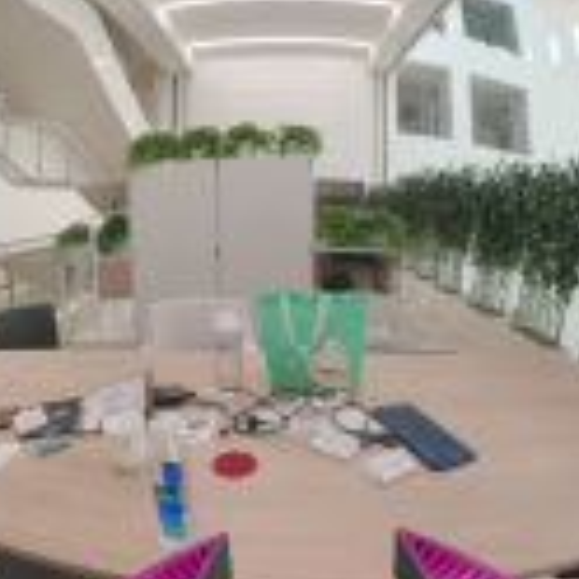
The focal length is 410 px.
Operator: Compute the depth of the spot at pixel x=25, y=151 in camera coordinates. Give it in metres.
Robot: 4.59 m.
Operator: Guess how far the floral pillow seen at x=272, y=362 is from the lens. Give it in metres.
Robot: I don't see a floral pillow.
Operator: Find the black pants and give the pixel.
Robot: I don't see the black pants anywhere in the frame.
Operator: Looking at this photo, what's the depth of the spot at pixel x=273, y=44? Give it in metres.
Robot: 7.06 m.
Operator: Identify the one closer to the camera: the large oval wooden table seen at x=487, y=492 or the spot at pixel x=408, y=81.
Robot: The large oval wooden table seen at x=487, y=492.
